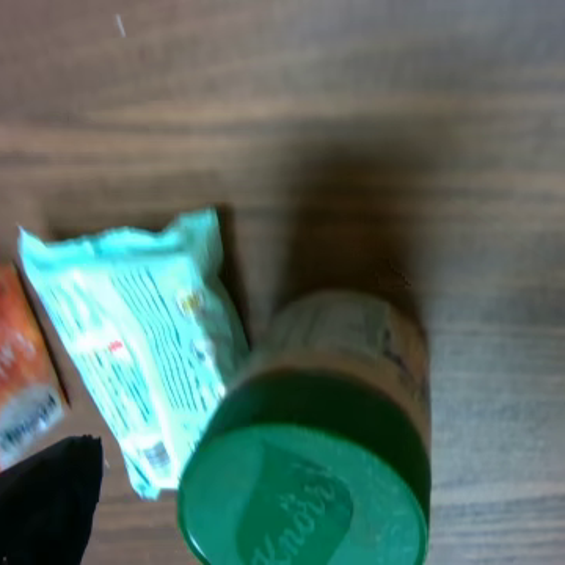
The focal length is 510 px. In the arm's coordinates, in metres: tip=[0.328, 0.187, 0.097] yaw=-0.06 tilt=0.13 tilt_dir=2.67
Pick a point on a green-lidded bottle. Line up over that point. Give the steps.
Green-lidded bottle: at (306, 481)
Going straight down, the gripper lands at: (380, 275)
Error right in the picture ≈ -0.011 m
Error up in the picture ≈ -0.020 m
Picture right, in the arm's axes = (cos(yaw), sin(yaw)) = (cos(-0.06), sin(-0.06)) = (0.998, -0.060)
Picture up, in the arm's axes = (-sin(yaw), cos(yaw)) = (0.060, 0.998)
Move = error right × picture right + error up × picture up = -0.011 × (0.998, -0.060) + (-0.020) × (0.060, 0.998) = (-0.012, -0.019) m
New position = tip + move = (0.328, 0.187) + (-0.012, -0.019) = (0.316, 0.168) m
Distance to move = √((-0.012)² + (-0.019)²) = 0.022 m
Already lined up (within 0.02 m)? 0.022 ≥ 0.02, so no
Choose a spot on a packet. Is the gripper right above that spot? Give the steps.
Packet: at (127, 287)
Going straight down, the gripper lands at: (380, 275)
Error right in the picture ≈ -0.085 m
Error up in the picture ≈ 0.000 m
Picture right, in the arm's axes = (cos(yaw), sin(yaw)) = (cos(-0.06), sin(-0.06)) = (0.998, -0.060)
Picture up, in the arm's axes = (-sin(yaw), cos(yaw)) = (0.060, 0.998)
Move = error right × picture right + error up × picture up = -0.085 × (0.998, -0.060) + 0.000 × (0.060, 0.998) = (-0.085, 0.005) m
New position = tip + move = (0.328, 0.187) + (-0.085, 0.005) = (0.243, 0.192) m
Distance to move = √((-0.085)² + 0.005²) = 0.085 m
Lined up (within 0.02 m)? 0.085 ≥ 0.02, so no
